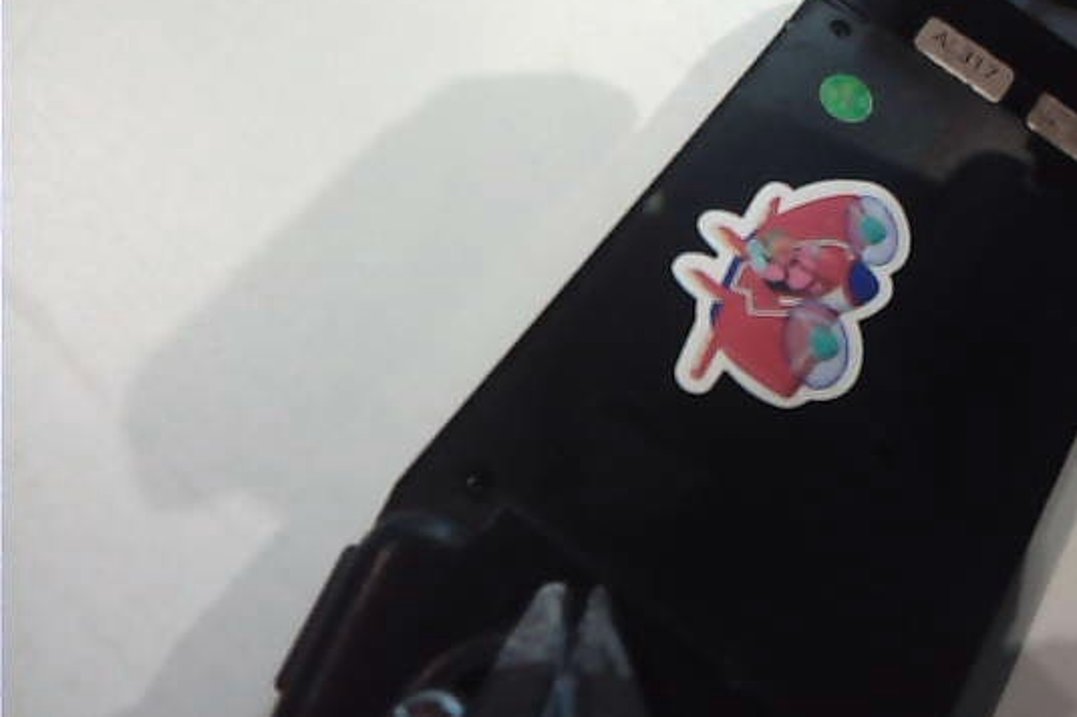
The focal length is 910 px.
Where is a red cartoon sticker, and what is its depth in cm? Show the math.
Location: (802, 266)
Edges: (693, 295), (890, 295)
Span in pixels = 890 - 693 = 197 px
Actual span ~ 3.2 cm
Distance = focal length * actual span / span in pixels = 910 * 3.2 / 197 = 14.8 cm
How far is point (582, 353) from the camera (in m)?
0.129
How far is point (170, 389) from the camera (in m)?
0.140
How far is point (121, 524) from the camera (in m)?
0.133
